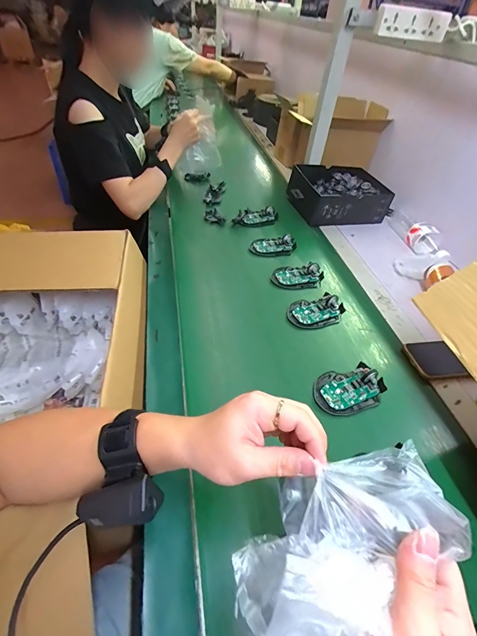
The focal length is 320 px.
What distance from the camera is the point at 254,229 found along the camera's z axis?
82.8 cm

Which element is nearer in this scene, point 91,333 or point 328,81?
point 91,333

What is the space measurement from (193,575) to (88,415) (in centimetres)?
19.4

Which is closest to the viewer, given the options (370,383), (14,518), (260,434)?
(260,434)

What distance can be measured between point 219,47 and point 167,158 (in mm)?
1763

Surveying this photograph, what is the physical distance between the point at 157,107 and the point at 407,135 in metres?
1.17

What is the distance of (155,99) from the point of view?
1.55 metres

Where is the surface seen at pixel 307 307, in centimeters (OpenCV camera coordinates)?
(13.2, -1.9, 60.4)

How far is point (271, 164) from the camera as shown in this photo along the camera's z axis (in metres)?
1.22

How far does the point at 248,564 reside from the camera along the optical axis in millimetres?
240

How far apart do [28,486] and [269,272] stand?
534mm

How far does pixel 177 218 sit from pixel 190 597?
749mm

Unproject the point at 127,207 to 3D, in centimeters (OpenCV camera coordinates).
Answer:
(-27.9, -27.8, 79.7)

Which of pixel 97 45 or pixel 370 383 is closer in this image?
pixel 370 383

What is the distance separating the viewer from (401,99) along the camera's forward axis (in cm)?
89.9

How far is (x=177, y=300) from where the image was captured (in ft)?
1.97

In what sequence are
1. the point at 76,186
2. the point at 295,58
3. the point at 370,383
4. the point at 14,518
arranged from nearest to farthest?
the point at 14,518
the point at 370,383
the point at 76,186
the point at 295,58

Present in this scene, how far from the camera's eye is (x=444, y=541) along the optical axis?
0.734 ft

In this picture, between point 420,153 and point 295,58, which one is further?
point 295,58

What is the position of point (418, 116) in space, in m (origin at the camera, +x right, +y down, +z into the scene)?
(0.492, -0.550, 0.865)

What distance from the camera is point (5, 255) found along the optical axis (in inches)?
23.52

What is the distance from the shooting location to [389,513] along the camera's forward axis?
233 mm

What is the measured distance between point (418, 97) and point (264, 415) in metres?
1.01
